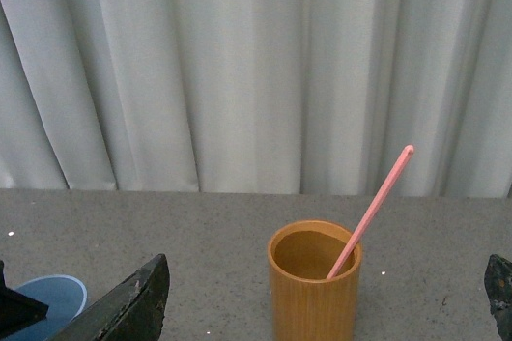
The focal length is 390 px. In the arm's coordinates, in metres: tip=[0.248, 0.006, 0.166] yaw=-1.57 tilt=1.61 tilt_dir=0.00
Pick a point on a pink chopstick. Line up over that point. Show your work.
Pink chopstick: at (396, 171)
Spot straight below the gripper: below the image
Offset right in the image ≈ 0.070 m
Offset up in the image ≈ 0.177 m
Image right, in the arm's axes = (cos(yaw), sin(yaw)) = (cos(-1.57), sin(-1.57)) = (0.001, -1.000)
Image up, in the arm's axes = (-sin(yaw), cos(yaw)) = (1.000, 0.001)
Move = offset right × image right + offset up × image up = 0.070 × (0.001, -1.000) + 0.177 × (1.000, 0.001) = (0.177, -0.070) m
New position = tip + move = (0.248, 0.006) + (0.177, -0.070) = (0.425, -0.064) m
Distance to move = √(0.177² + (-0.070)²) = 0.190 m
Lined up to begin with (within 0.02 m)? 0.190 ≥ 0.02, so no
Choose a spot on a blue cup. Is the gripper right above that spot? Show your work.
Blue cup: at (63, 294)
Spot straight below the gripper: below the image
Offset right in the image ≈ -0.215 m
Offset up in the image ≈ 0.175 m
Image right, in the arm's axes = (cos(yaw), sin(yaw)) = (cos(-1.57), sin(-1.57)) = (0.001, -1.000)
Image up, in the arm's axes = (-sin(yaw), cos(yaw)) = (1.000, 0.001)
Move = offset right × image right + offset up × image up = -0.215 × (0.001, -1.000) + 0.175 × (1.000, 0.001) = (0.175, 0.215) m
New position = tip + move = (0.248, 0.006) + (0.175, 0.215) = (0.423, 0.221) m
Distance to move = √(0.175² + 0.215²) = 0.277 m
Lined up (within 0.02 m)? 0.277 ≥ 0.02, so no
